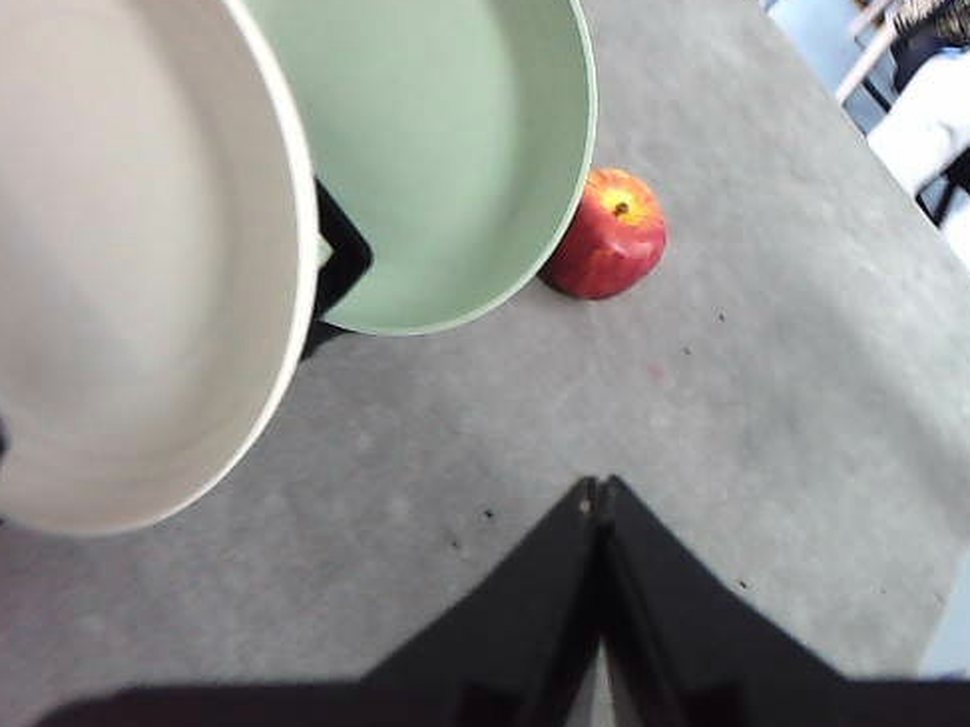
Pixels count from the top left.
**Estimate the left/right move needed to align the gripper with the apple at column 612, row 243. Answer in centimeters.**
right: 0.7 cm

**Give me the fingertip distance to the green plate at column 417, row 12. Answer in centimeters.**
30.7 cm

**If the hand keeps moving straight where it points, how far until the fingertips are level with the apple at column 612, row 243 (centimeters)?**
37.0 cm

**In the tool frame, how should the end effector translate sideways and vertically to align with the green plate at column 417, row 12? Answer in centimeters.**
left: 7.6 cm and up: 6.0 cm

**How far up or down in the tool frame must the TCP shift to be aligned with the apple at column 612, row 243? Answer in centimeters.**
down: 6.0 cm

